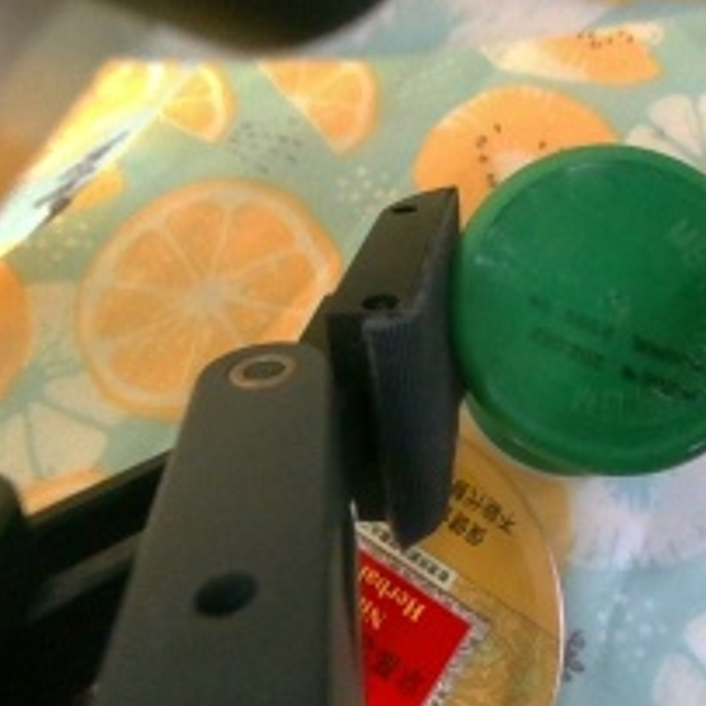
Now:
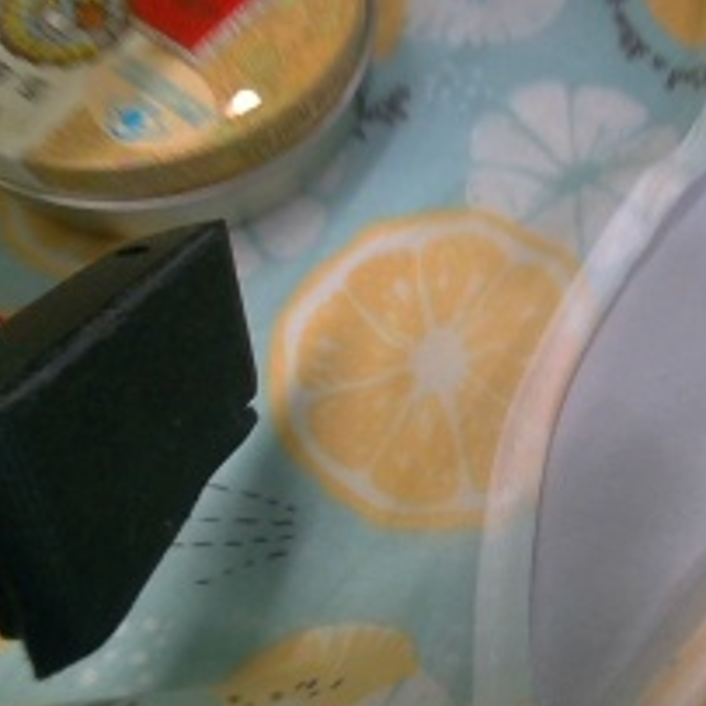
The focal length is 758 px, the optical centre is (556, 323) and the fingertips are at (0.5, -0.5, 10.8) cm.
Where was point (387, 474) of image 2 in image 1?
out of view
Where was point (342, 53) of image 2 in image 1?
out of view
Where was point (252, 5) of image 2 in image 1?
[451, 665]
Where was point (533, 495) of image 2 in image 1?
out of view
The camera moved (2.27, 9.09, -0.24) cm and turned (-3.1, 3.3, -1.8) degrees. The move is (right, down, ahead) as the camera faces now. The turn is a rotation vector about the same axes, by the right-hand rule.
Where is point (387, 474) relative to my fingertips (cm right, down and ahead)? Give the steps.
In image 1: out of view, so can't triangulate
Depth ≈ 11.5 cm
Right of the camera = (x − centre x) × depth / focal length = (387 − 556) × 11.5 / 758 = -2.6 cm
Down from the camera = (y − centre y) × depth / focal length = (474 − 323) × 11.5 / 758 = 2.3 cm
From the fingertips = (right, down, depth) − fingertips = (-2.6, 2.3, 11.5) − (0.5, -0.5, 10.8) = (-3.1, 2.8, 0.7) cm
Between the fingers? no
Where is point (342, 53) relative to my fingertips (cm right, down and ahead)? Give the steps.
In image 1: out of view, so can't triangulate
Depth ≈ 11.4 cm
Right of the camera = (x − centre x) × depth / focal length = (342 − 556) × 11.4 / 758 = -3.2 cm
Down from the camera = (y − centre y) × depth / focal length = (53 − 323) × 11.4 / 758 = -4.1 cm
From the fingertips = (right, down, depth) − fingertips = (-3.2, -4.1, 11.4) − (0.5, -0.5, 10.8) = (-3.7, -3.6, 0.6) cm
Between the fingers? no
